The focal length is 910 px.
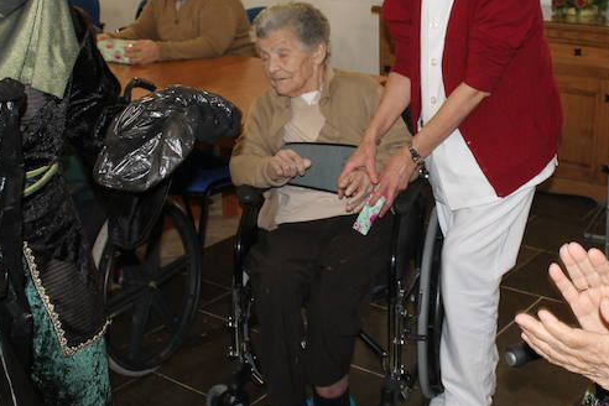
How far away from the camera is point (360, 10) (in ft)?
18.5

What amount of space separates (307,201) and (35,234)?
94 cm

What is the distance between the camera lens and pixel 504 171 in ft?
7.63

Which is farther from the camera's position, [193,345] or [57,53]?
[193,345]

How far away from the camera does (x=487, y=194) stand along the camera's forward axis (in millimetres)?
2363

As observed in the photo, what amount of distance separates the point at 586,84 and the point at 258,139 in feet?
7.21

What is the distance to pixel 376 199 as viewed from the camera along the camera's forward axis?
239 cm

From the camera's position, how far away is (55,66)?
74.1 inches

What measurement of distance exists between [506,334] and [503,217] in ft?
3.23

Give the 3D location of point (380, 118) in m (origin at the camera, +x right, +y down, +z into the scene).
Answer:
(0.21, -0.24, 2.52)

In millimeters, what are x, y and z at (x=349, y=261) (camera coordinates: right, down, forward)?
(122, 156, 2441)

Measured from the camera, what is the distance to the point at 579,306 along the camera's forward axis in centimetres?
147

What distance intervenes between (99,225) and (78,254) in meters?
1.09

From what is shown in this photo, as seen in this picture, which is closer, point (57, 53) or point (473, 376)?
point (57, 53)

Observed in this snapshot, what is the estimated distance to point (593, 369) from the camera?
1381 mm

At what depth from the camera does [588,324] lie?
1.45m

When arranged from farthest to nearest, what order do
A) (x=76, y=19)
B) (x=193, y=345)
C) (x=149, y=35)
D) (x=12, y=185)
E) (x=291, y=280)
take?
1. (x=149, y=35)
2. (x=193, y=345)
3. (x=291, y=280)
4. (x=76, y=19)
5. (x=12, y=185)

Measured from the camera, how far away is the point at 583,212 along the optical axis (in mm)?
4343

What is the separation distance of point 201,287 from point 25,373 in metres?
1.79

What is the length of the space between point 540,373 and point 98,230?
59.7 inches

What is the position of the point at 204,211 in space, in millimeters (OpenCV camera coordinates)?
(-380, 29, 3555)

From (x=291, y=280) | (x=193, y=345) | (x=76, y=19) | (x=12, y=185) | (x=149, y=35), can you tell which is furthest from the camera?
(x=149, y=35)

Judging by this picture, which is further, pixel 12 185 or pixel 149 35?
pixel 149 35
